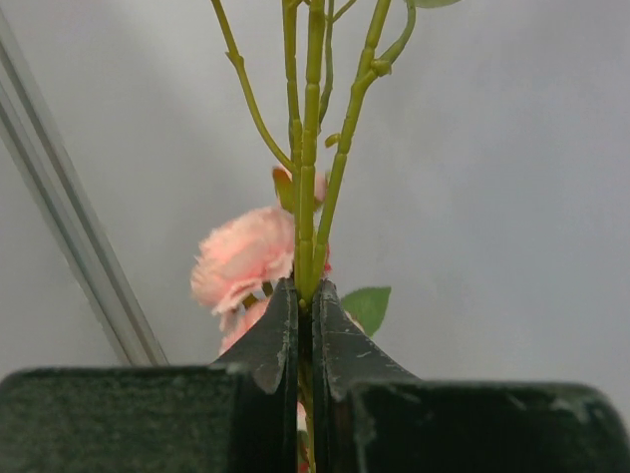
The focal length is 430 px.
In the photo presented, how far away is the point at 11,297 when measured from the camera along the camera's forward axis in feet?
1.179

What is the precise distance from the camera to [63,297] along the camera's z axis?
41.0 centimetres

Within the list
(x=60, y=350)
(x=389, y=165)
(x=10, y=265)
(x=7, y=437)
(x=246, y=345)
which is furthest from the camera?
(x=60, y=350)

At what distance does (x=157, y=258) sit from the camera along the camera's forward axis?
42.9cm

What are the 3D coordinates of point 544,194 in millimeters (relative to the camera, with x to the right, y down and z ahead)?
(170, -31, 320)

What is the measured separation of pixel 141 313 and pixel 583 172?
436mm

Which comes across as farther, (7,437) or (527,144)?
(527,144)

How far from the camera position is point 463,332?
393 mm

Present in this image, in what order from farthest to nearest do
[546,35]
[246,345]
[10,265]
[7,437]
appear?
1. [10,265]
2. [546,35]
3. [246,345]
4. [7,437]

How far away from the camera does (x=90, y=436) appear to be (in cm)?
3.0

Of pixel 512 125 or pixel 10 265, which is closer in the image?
pixel 512 125

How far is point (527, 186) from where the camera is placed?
321 mm

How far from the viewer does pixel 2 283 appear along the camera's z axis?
0.353 metres

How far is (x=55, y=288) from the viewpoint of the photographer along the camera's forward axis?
40.3 centimetres

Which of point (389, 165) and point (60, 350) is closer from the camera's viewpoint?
point (389, 165)

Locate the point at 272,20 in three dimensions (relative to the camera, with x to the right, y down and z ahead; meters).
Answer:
(-0.030, -0.152, 0.302)

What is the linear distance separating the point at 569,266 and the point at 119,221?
0.400 metres

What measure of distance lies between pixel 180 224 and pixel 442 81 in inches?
10.09

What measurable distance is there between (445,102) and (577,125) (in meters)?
0.090

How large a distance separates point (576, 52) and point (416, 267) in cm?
19.2

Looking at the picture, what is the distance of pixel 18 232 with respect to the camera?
1.215 ft

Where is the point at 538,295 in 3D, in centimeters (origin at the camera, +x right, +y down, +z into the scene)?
(18.6, 4.9, 35.9)

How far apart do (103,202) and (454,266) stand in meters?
0.327
